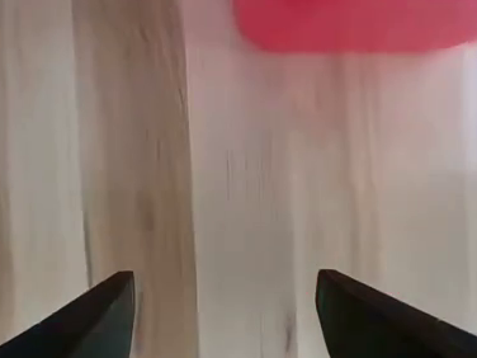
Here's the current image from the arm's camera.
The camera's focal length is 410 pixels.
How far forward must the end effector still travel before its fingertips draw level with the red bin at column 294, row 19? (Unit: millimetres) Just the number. 88
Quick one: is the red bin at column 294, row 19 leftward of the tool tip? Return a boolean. false
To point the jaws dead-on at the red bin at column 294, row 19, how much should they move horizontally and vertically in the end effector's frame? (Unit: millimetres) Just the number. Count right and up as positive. 30, 72
